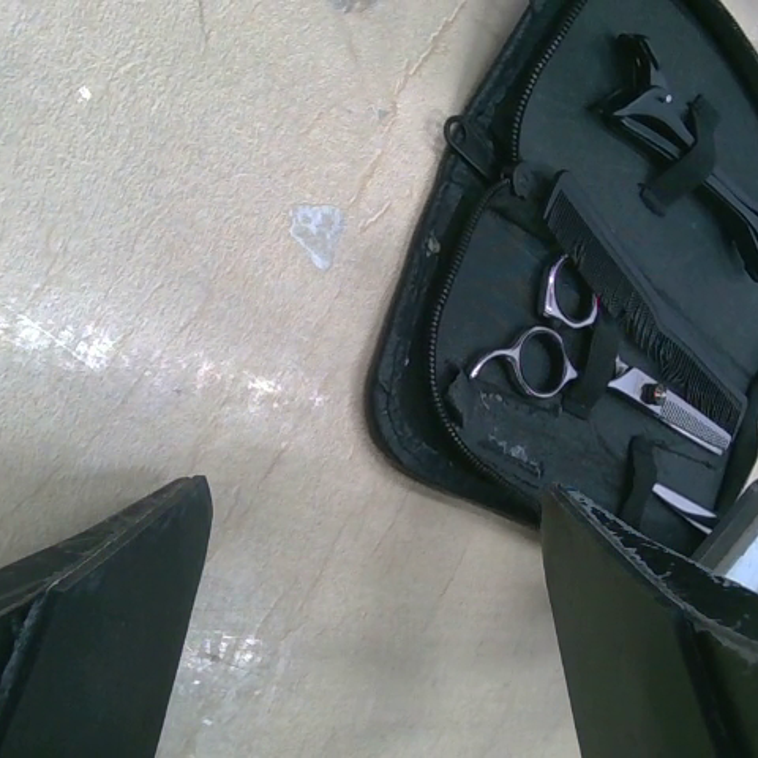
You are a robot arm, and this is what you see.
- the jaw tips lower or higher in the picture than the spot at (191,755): higher
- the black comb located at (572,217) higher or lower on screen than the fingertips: higher
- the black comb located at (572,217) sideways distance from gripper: right: 2.5 inches
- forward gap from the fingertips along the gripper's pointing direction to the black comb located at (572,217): 4.5 inches
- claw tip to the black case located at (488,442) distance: 2.8 inches
